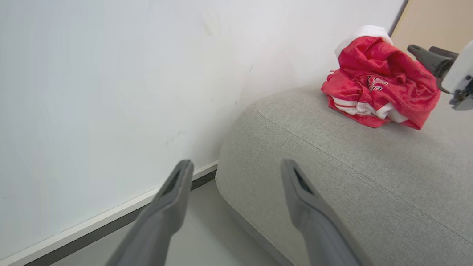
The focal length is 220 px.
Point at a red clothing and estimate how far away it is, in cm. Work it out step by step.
Position in the image: (381, 83)
Edge pixels: (335, 56), (433, 109)
Size in pixels = sqrt((433 - 335)**2 + (109 - 56)**2) = 111 px
Actual size ~ 18.9 cm
Depth = focal length * actual size / size in pixels = 220 * 18.9 / 111 = 37.5 cm
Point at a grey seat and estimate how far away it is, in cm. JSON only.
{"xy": [369, 179], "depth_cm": 30.6}
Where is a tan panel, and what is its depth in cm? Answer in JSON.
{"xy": [449, 14], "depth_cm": 88.6}
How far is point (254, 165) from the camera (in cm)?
41.5
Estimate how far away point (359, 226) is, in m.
0.302
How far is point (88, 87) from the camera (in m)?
0.324
